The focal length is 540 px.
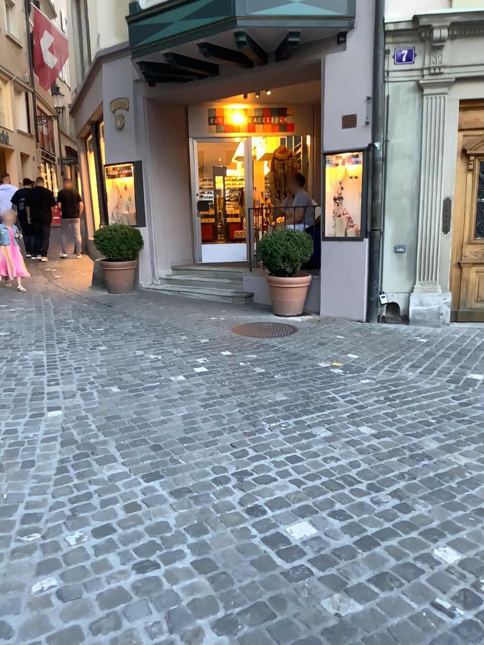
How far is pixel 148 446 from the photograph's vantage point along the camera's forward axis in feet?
9.78

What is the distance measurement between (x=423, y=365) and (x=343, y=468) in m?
2.19

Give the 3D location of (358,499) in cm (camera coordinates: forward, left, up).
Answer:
(244, -53, -83)

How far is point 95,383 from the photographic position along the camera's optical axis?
4.02 m

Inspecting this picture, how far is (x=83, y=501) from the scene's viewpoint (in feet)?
7.89

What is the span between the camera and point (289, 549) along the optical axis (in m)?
2.06

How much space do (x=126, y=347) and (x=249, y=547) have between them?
316 centimetres

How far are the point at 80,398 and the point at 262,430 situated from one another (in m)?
1.34

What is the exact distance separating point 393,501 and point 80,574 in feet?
4.45

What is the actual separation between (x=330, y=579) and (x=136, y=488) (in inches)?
40.4

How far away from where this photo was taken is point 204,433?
3.16m

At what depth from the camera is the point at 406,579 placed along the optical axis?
1.89m

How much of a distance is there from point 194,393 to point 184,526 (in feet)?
5.43

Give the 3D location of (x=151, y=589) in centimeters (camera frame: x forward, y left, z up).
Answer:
(183, 31, -94)

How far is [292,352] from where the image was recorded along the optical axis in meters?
4.96

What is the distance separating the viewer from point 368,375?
4324 mm

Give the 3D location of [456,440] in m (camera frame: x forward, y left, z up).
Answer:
(3.09, -1.24, -0.72)

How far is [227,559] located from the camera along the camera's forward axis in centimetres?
199
